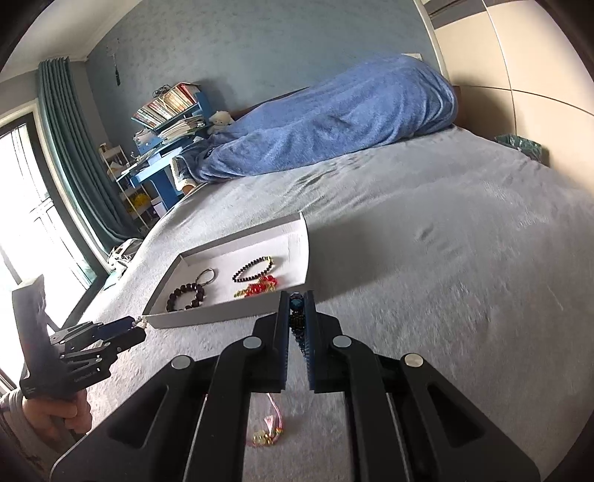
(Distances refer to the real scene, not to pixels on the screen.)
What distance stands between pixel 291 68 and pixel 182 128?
917 mm

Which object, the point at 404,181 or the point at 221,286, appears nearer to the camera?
the point at 221,286

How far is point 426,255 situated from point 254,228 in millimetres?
307

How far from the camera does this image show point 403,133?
2.420 feet

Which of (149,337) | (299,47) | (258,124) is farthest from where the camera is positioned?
(299,47)

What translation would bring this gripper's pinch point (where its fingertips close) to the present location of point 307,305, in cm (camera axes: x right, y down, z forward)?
(0.5, -0.7, -2.3)

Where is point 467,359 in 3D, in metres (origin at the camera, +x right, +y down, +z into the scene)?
(0.159, 0.106, 0.143)

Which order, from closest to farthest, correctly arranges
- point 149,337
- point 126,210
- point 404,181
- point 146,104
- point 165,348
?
point 165,348 < point 149,337 < point 404,181 < point 146,104 < point 126,210

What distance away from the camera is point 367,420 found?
1.68 inches

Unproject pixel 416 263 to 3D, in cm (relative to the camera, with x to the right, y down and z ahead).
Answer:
(16.0, 2.6, 26.8)

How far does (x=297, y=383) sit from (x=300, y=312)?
12.8cm

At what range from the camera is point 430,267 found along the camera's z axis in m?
0.25

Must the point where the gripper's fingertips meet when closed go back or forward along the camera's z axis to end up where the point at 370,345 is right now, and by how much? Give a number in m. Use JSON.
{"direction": "forward", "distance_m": 0.075}

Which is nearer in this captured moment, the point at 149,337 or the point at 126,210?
the point at 149,337

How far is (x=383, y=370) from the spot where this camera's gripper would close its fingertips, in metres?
0.07

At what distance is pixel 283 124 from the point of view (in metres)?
1.03

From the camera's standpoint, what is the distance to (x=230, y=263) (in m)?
0.43

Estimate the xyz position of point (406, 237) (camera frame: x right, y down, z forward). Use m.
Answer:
(0.170, -0.009, 0.317)

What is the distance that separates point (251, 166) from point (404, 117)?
694mm

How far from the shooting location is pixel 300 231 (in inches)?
16.83

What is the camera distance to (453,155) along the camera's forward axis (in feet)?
1.65

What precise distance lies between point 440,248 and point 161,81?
227.1cm

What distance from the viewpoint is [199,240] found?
0.58m

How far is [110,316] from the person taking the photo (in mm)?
401

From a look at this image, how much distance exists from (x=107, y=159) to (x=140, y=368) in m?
2.27

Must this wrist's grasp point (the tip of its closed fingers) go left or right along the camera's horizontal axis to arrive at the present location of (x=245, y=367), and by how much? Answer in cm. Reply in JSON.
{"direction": "left", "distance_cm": 1.7}

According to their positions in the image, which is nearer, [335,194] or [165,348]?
[165,348]
